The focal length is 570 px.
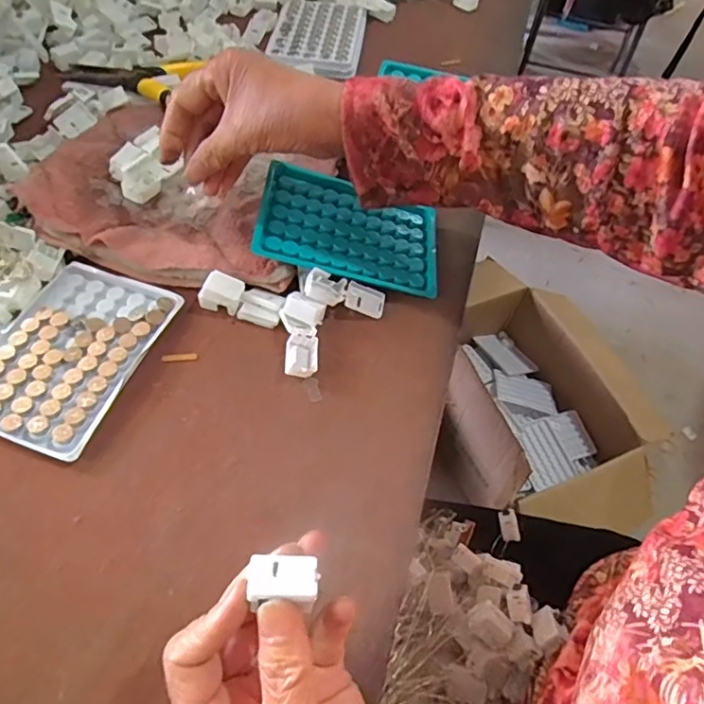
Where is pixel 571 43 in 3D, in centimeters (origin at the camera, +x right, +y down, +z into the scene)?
(78.2, -110.1, 203.4)

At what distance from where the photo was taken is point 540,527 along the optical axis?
1.695 feet

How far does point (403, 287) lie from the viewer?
40.1 cm

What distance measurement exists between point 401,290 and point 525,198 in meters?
0.103

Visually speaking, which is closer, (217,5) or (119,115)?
(119,115)

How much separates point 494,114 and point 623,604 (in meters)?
0.270

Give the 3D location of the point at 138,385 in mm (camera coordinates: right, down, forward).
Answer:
(-133, 21, 354)

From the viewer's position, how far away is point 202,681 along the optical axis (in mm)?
219

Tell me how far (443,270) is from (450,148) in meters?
0.106

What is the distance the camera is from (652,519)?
3.173 ft

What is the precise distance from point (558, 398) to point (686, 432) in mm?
291

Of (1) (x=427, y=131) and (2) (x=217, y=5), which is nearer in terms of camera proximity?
(1) (x=427, y=131)

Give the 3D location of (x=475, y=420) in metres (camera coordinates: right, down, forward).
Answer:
(0.199, 0.111, 0.907)

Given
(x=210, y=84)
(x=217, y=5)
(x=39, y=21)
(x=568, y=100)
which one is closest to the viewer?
(x=568, y=100)

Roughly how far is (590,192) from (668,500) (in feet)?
3.507

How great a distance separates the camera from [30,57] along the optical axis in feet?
1.773

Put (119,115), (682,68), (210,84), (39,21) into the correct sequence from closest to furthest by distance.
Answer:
(210,84)
(119,115)
(39,21)
(682,68)

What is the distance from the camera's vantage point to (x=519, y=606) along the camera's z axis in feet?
1.201

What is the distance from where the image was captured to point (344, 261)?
39.7 centimetres

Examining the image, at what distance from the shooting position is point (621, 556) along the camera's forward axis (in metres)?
0.416

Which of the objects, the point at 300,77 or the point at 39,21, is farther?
the point at 39,21

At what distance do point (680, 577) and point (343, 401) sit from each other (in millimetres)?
196

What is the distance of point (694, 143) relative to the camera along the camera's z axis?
0.954 ft
